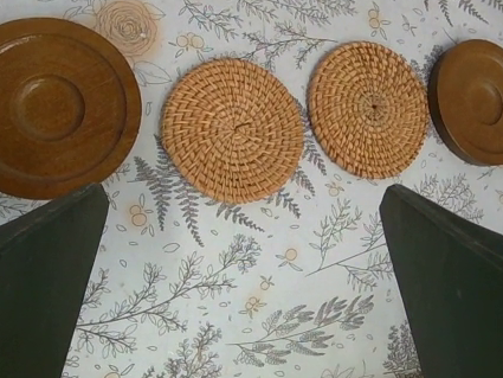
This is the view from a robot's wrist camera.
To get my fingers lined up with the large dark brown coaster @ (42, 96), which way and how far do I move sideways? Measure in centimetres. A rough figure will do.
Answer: Left 12 centimetres
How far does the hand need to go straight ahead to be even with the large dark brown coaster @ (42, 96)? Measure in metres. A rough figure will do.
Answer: 0.11 metres
